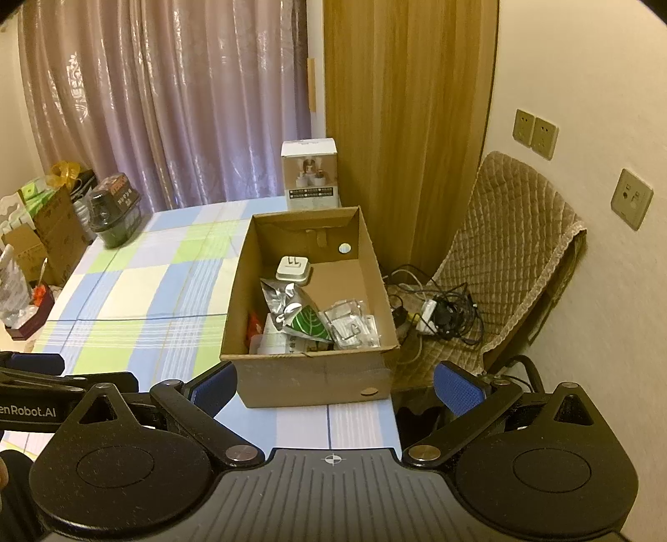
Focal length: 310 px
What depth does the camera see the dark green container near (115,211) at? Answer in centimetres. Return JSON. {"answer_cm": 69.5}
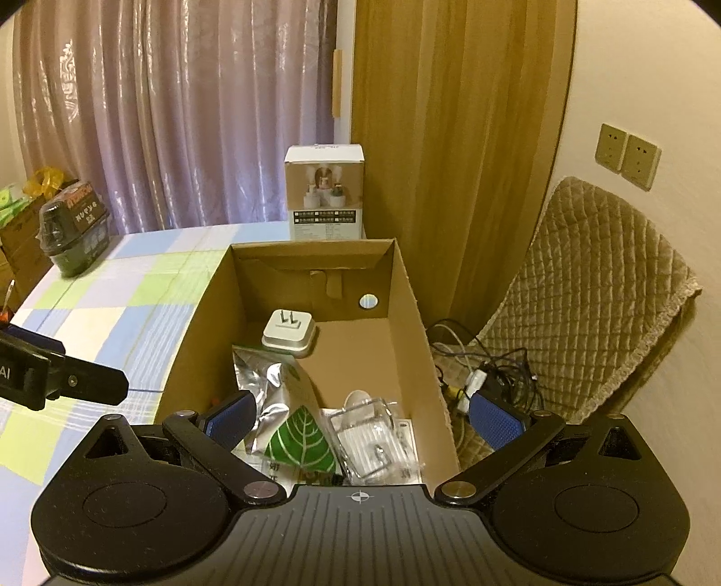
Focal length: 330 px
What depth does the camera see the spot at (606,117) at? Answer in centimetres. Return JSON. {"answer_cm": 47.2}
